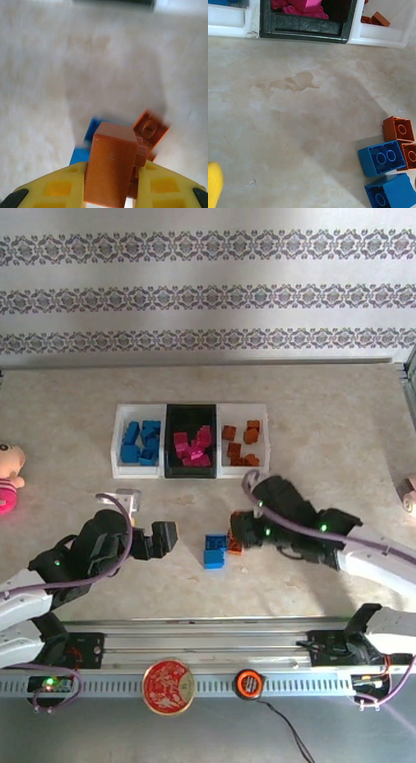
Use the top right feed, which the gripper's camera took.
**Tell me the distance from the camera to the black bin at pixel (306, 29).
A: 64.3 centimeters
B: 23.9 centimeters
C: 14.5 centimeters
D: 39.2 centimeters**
B: 23.9 centimeters

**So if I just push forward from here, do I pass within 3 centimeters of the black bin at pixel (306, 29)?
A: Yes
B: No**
B: No

